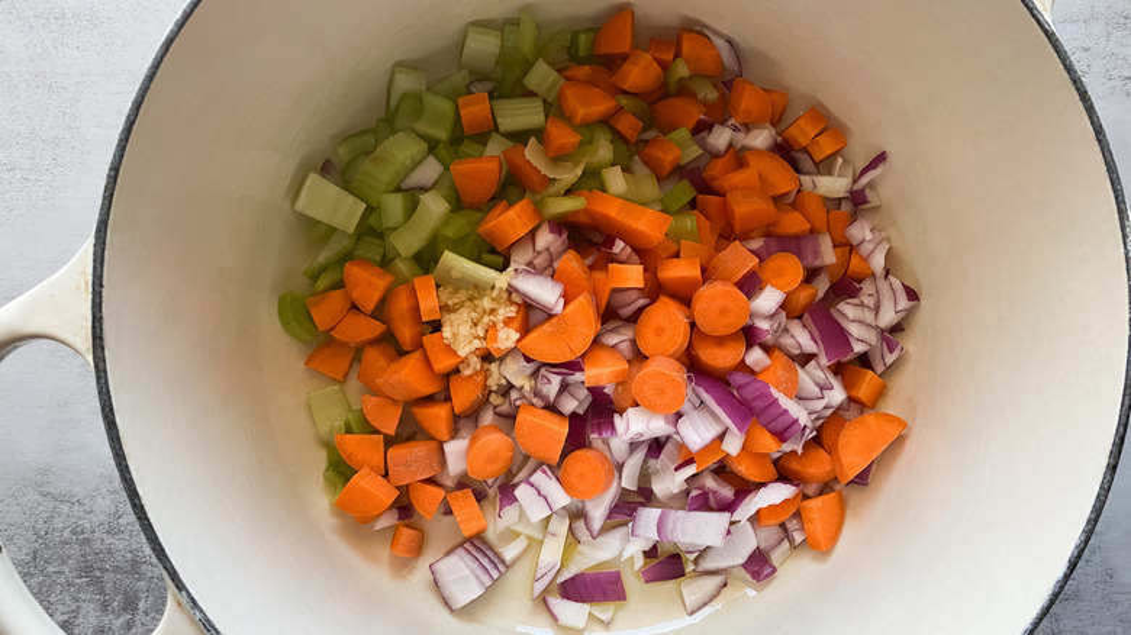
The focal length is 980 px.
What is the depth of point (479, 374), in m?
0.322
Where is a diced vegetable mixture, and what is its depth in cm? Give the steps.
Pixel: (596, 318)
Endpoints: (296, 209), (905, 422)
Apparent size = √((905 − 296)² + (422 − 209)²) = 645 px
Real size ≈ 21.4 cm
Distance = focal length × real size / apparent size = 980 × 21.4 / 645 = 32.5 cm
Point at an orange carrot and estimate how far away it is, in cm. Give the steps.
Pixel: (864, 442)
Endpoints: (837, 469), (893, 415)
Apparent size = √((893 − 837)² + (469 − 415)²) = 78 px
Real size ≈ 2.5 cm
Distance = focal length × real size / apparent size = 980 × 2.5 / 78 = 31.4 cm
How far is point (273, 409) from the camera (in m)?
0.324
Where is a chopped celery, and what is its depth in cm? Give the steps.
Pixel: (389, 165)
Endpoints: (357, 196), (418, 137)
Apparent size = √((418 − 357)² + (196 − 137)²) = 85 px
Real size ≈ 2.8 cm
Distance = focal length × real size / apparent size = 980 × 2.8 / 85 = 32.3 cm
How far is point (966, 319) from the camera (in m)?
0.317
